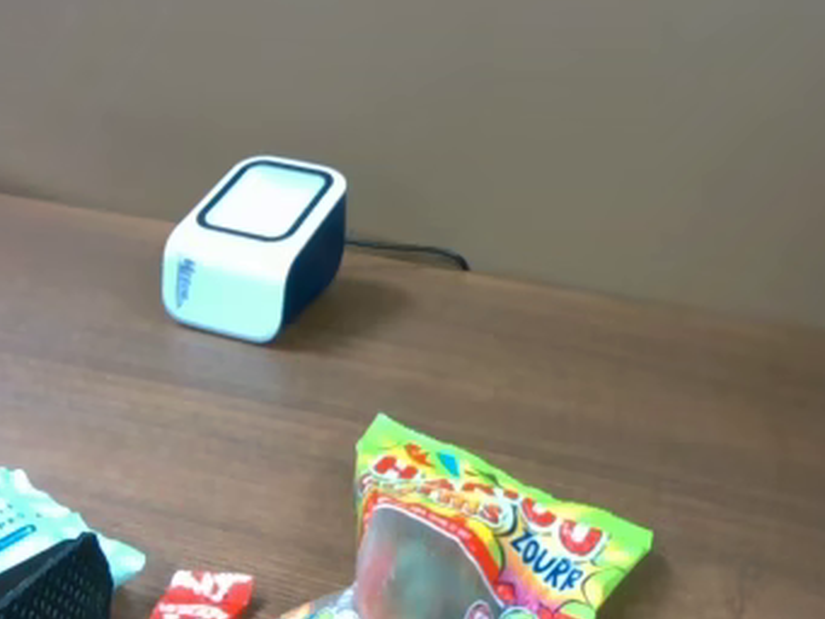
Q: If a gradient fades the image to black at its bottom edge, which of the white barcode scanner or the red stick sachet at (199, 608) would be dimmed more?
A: the red stick sachet
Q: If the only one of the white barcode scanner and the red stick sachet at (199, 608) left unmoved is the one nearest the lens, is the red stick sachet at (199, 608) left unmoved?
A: yes
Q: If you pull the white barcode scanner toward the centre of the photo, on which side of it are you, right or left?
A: right
